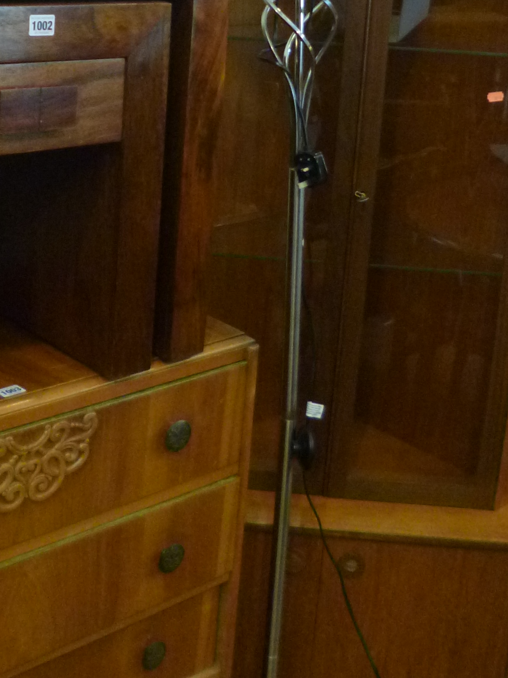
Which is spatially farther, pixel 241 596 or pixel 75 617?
pixel 241 596

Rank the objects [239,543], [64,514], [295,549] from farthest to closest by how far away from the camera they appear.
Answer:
[295,549] → [239,543] → [64,514]

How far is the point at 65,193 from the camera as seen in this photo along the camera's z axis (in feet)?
4.36

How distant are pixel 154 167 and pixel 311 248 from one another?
56cm

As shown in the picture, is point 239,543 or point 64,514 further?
point 239,543

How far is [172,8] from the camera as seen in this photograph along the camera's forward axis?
4.02 feet

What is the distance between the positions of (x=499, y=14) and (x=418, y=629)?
1010 millimetres

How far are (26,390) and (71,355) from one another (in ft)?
0.38

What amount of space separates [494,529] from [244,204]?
67 cm

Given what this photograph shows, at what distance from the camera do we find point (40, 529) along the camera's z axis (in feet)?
4.31

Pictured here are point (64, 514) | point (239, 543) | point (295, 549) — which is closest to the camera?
point (64, 514)

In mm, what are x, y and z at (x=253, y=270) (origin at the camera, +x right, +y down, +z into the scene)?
(-1, -112, 1795)

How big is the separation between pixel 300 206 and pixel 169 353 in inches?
11.7

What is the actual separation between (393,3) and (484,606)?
3.26 ft

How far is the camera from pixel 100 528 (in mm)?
1376

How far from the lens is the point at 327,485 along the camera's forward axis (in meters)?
1.90

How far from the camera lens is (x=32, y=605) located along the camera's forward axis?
1343mm

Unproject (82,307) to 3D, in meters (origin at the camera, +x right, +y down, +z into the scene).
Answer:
(-0.21, -0.04, 1.34)

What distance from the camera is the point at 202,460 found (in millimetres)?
1470

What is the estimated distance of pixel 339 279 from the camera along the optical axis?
1.77 m

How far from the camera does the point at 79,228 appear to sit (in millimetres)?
1320

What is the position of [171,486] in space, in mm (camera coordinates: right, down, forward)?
(-105, 182, 1441)
